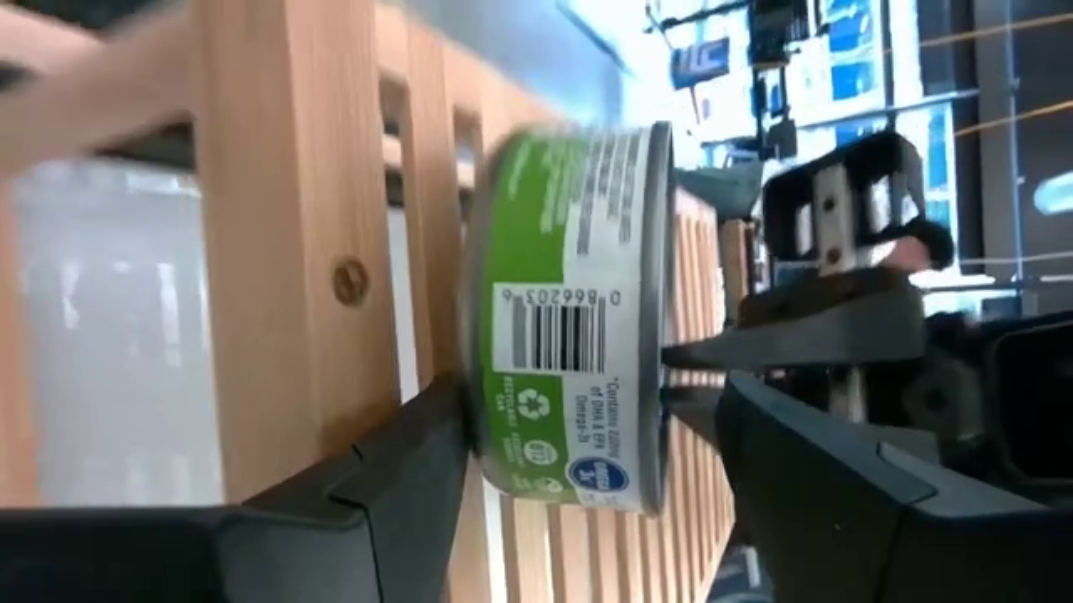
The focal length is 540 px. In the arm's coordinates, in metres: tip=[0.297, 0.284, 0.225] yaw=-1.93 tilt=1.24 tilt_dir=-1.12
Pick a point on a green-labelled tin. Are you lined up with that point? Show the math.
Green-labelled tin: at (570, 319)
Spot straight below the gripper: (83, 458)
Error right in the image ≈ -0.020 m (as if seen from straight overhead; perspective puts the point's pixel right of the landing spot)
Error up in the image ≈ 0.010 m
Image right, in the arm's axes = (cos(yaw), sin(yaw)) = (cos(-1.93), sin(-1.93)) = (-0.352, -0.936)
Image up, in the arm's axes = (-sin(yaw), cos(yaw)) = (0.936, -0.352)
Move = error right * image right + error up * image up = -0.020 * (-0.352, -0.936) + 0.010 * (0.936, -0.352) = (0.016, 0.015) m
Target = tip + move = (0.297, 0.284) + (0.016, 0.015) = (0.313, 0.299) m
Distance to move = sqrt(0.016^2 + 0.015^2) = 0.022 m
Lined up (within 0.02 m)? 0.022 >= 0.02, so no
